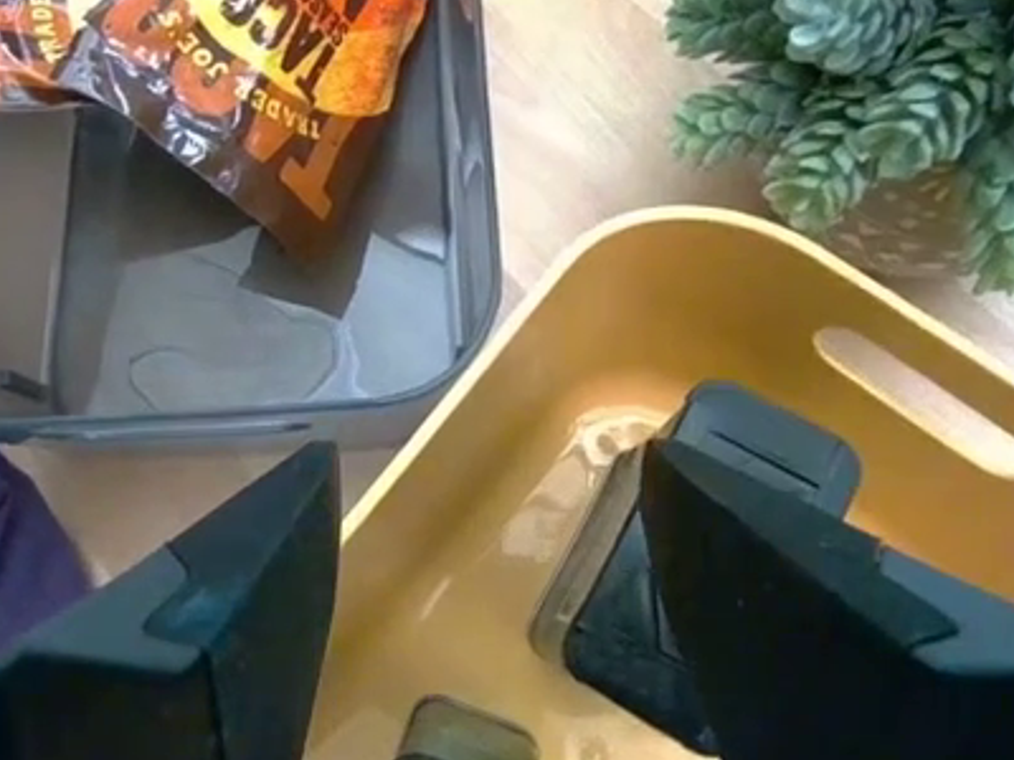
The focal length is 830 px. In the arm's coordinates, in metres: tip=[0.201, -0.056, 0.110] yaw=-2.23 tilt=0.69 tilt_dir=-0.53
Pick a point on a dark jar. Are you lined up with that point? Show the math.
Dark jar: pixel (596, 606)
Where the gripper would land if lowered vertically: (501, 548)
Offset right in the image ≈ 0.016 m
Offset up in the image ≈ -0.016 m
Image right, in the arm's axes = (cos(yaw), sin(yaw)) = (cos(-2.23), sin(-2.23)) = (-0.612, -0.790)
Image up, in the arm's axes = (-sin(yaw), cos(yaw)) = (0.790, -0.612)
Move = offset right × image right + offset up × image up = 0.016 × (-0.612, -0.790) + (-0.016) × (0.790, -0.612) = (-0.022, -0.003) m
New position = tip + move = (0.201, -0.056) + (-0.022, -0.003) = (0.179, -0.059) m
Length of the move = √((-0.022)² + (-0.003)²) = 0.022 m
Lined up (within 0.02 m)? 0.022 ≥ 0.02, so no
